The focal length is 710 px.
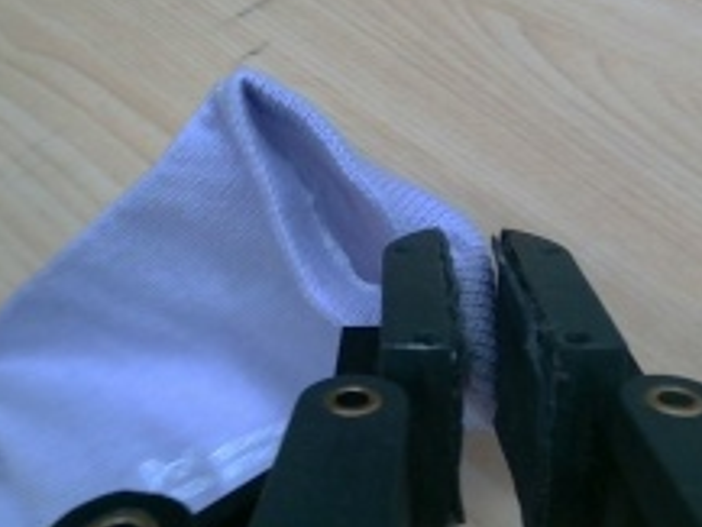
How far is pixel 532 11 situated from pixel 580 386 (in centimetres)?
18.6

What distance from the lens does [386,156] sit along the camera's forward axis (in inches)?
7.81

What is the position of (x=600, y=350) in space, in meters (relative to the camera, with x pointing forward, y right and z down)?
(0.071, 0.026, 0.009)

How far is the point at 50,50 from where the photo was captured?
254 mm

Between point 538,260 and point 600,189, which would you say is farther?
point 600,189

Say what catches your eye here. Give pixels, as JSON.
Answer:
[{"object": "cuff", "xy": [370, 205]}]

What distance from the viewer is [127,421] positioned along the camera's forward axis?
0.471 ft

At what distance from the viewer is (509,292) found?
0.284 ft

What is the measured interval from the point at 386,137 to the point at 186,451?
4.16 inches

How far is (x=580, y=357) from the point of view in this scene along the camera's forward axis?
71 millimetres

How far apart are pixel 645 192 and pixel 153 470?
133mm

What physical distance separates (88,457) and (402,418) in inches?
3.75

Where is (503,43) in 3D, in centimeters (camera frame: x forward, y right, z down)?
(21.8, 4.9, -7.0)

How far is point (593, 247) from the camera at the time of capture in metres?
0.170

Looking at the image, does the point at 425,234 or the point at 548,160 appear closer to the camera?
the point at 425,234

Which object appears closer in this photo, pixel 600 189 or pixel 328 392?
pixel 328 392

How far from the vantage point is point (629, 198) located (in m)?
0.176

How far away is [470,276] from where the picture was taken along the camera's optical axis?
9.4 cm
